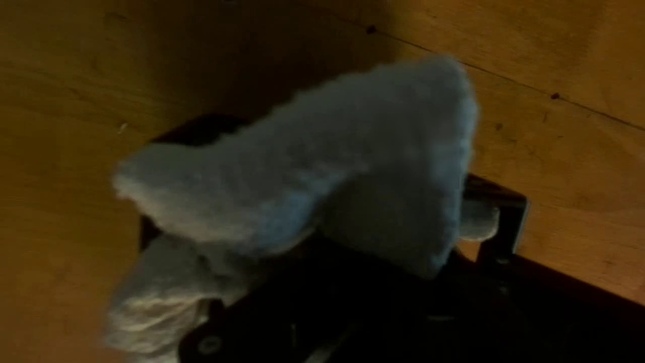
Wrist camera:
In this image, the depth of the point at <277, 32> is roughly 22.9 centimetres.
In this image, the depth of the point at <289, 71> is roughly 23.7 centimetres.
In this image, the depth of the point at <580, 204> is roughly 30.1 centimetres.
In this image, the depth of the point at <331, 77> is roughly 24.2 centimetres.
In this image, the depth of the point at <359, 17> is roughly 23.5 centimetres.
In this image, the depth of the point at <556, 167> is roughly 28.7 centimetres.
